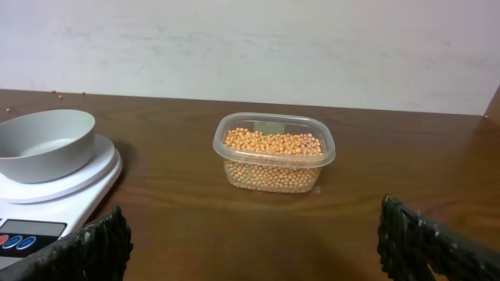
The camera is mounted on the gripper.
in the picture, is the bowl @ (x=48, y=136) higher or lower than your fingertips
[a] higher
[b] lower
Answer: [a] higher
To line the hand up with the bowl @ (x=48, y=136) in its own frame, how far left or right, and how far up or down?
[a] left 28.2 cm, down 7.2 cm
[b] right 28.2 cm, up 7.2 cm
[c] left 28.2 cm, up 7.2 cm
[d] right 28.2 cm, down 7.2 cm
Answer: [a] left 28.2 cm, down 7.2 cm
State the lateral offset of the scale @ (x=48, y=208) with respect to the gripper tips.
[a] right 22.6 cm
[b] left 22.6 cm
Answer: [b] left 22.6 cm
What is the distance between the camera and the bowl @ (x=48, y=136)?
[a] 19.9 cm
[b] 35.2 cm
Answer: [b] 35.2 cm
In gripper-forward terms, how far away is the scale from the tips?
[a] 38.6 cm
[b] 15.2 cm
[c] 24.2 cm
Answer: [b] 15.2 cm
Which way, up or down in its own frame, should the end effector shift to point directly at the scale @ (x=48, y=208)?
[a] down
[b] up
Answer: [a] down
